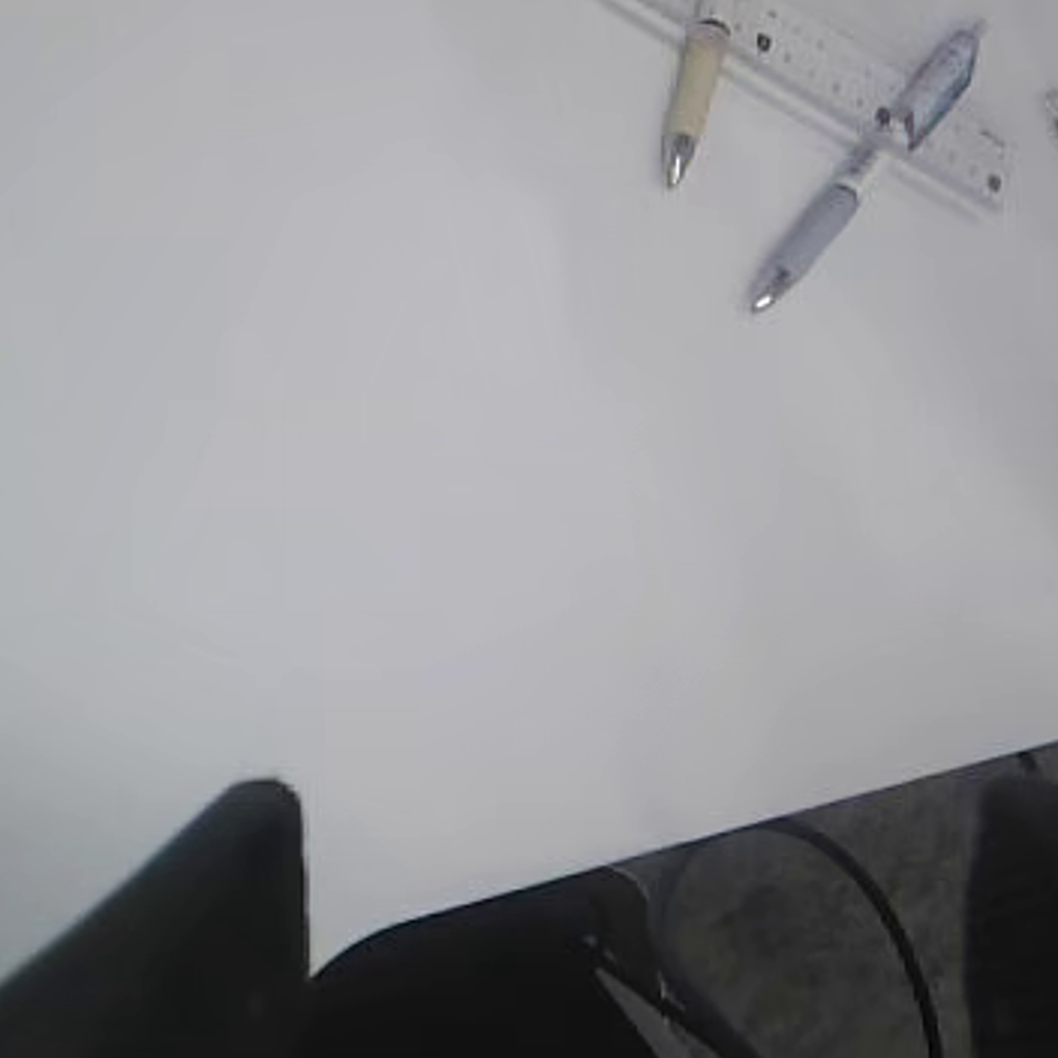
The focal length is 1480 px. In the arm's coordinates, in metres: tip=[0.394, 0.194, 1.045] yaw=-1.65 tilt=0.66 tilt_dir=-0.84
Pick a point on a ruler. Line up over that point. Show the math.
Ruler: pixel (804, 64)
Where the gripper would land: (89, 713)
Offset right in the image ≈ 0.224 m
Offset up in the image ≈ 0.212 m
Image right, in the arm's axes = (cos(yaw), sin(yaw)) = (cos(-1.65), sin(-1.65)) = (-0.079, -0.997)
Image up, in the arm's axes = (-sin(yaw), cos(yaw)) = (0.997, -0.079)
Move = offset right × image right + offset up × image up = 0.224 × (-0.079, -0.997) + 0.212 × (0.997, -0.079) = (0.194, -0.240) m
Goal = tip + move = (0.394, 0.194) + (0.194, -0.240) = (0.588, -0.046) m
Length of the move = √(0.194² + (-0.240)²) = 0.309 m
Lined up before moving (within 0.02 m)? 0.309 ≥ 0.02, so no
